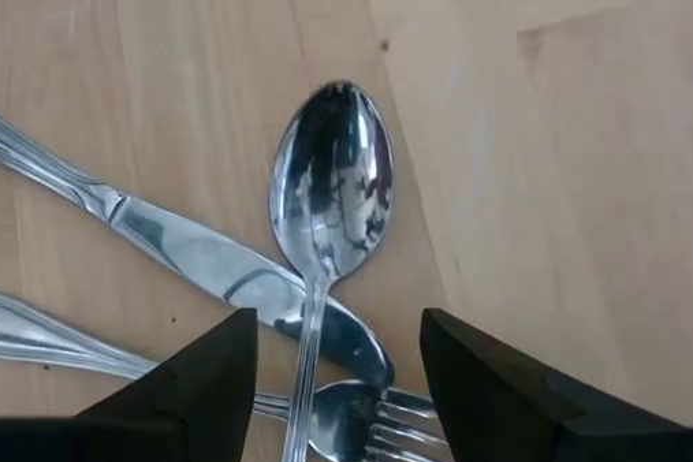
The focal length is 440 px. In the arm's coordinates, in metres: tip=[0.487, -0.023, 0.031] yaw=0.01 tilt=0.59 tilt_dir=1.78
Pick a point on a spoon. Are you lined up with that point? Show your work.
Spoon: at (332, 179)
Spot straight below the gripper: (346, 328)
Error right in the picture: about -0.003 m
Error up in the picture: about 0.043 m
Picture right, in the arm's axes = (cos(yaw), sin(yaw)) = (cos(0.01), sin(0.01)) = (1.000, 0.010)
Picture up, in the arm's axes = (-sin(yaw), cos(yaw)) = (-0.010, 1.000)
Move = error right * picture right + error up * picture up = -0.003 * (1.000, 0.010) + 0.043 * (-0.010, 1.000) = (-0.003, 0.043) m
New position = tip + move = (0.487, -0.023) + (-0.003, 0.043) = (0.484, 0.020) m
Length of the move = sqrt((-0.003)^2 + 0.043^2) = 0.043 m
Lined up (within 0.02 m)? 0.043 >= 0.02, so no
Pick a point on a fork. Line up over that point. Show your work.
Fork: at (373, 409)
Spot straight below the gripper: (346, 328)
Error right in the picture: about 0.008 m
Error up in the picture: about -0.024 m
Picture right, in the arm's axes = (cos(yaw), sin(yaw)) = (cos(0.01), sin(0.01)) = (1.000, 0.010)
Picture up, in the arm's axes = (-sin(yaw), cos(yaw)) = (-0.010, 1.000)
Move = error right * picture right + error up * picture up = 0.008 * (1.000, 0.010) + (-0.024) * (-0.010, 1.000) = (0.008, -0.024) m
New position = tip + move = (0.487, -0.023) + (0.008, -0.024) = (0.495, -0.047) m
Length of the move = sqrt(0.008^2 + (-0.024)^2) = 0.025 m
Lined up to begin with (within 0.02 m)? 0.025 >= 0.02, so no
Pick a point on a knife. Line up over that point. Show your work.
Knife: at (149, 239)
Spot straight below the gripper: (346, 328)
Error right in the picture: about -0.065 m
Error up in the picture: about 0.030 m
Picture right, in the arm's axes = (cos(yaw), sin(yaw)) = (cos(0.01), sin(0.01)) = (1.000, 0.010)
Picture up, in the arm's axes = (-sin(yaw), cos(yaw)) = (-0.010, 1.000)
Move = error right * picture right + error up * picture up = -0.065 * (1.000, 0.010) + 0.030 * (-0.010, 1.000) = (-0.065, 0.029) m
New position = tip + move = (0.487, -0.023) + (-0.065, 0.029) = (0.422, 0.006) m
Length of the move = sqrt((-0.065)^2 + 0.029^2) = 0.071 m
Lined up to begin with (within 0.02 m)? 0.071 >= 0.02, so no
